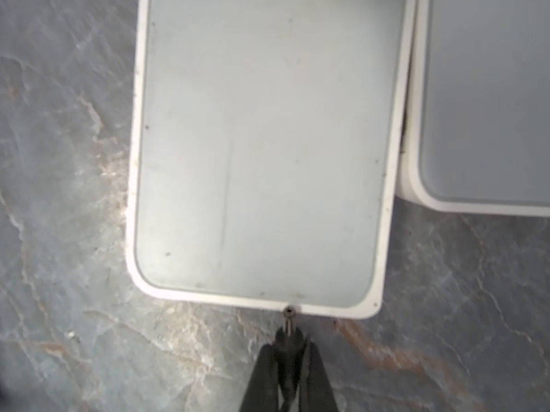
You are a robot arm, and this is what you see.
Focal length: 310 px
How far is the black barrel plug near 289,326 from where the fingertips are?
10 millimeters.
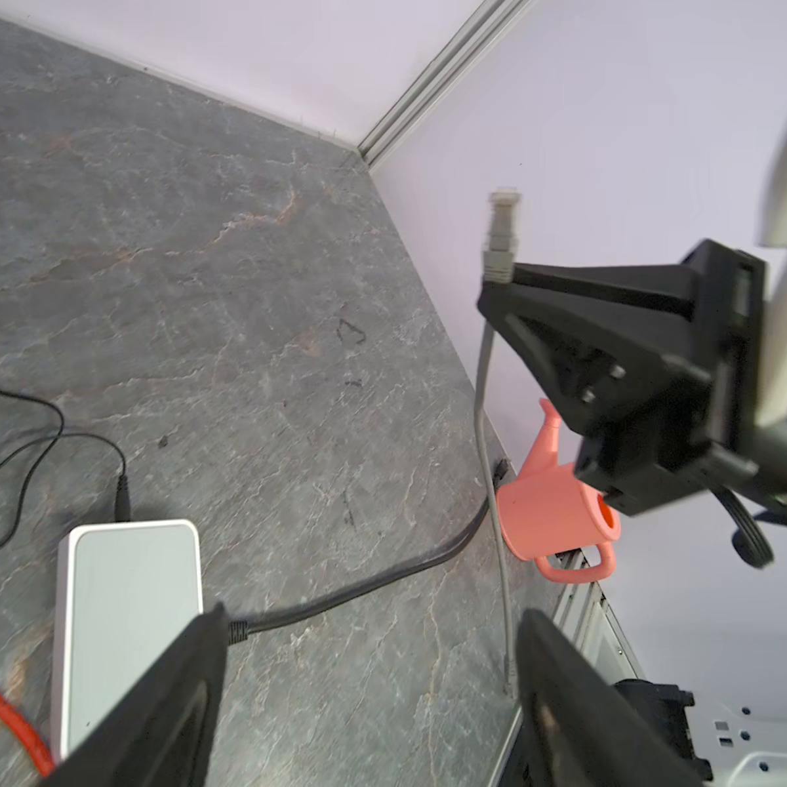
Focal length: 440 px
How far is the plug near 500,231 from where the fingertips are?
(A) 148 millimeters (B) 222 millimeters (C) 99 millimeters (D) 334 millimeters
(A) 148 millimeters
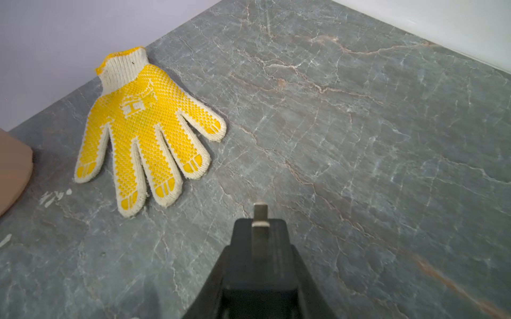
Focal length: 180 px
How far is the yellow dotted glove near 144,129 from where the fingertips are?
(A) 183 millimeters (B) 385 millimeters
(A) 183 millimeters
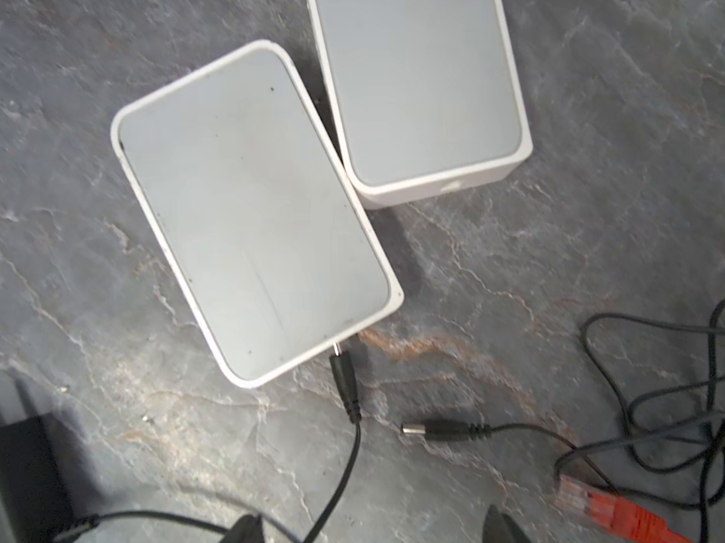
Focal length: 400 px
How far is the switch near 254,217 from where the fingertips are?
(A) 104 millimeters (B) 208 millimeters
(A) 104 millimeters
